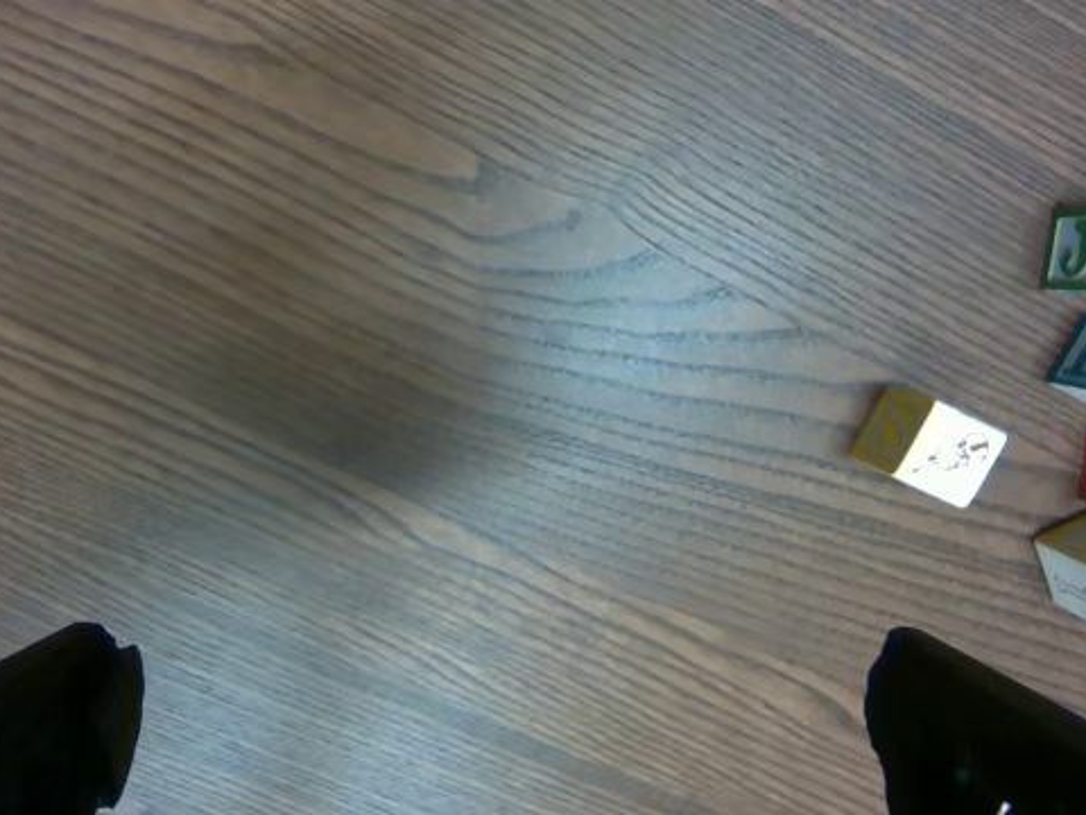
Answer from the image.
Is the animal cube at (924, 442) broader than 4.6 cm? No.
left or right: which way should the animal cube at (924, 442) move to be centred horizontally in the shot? Left.
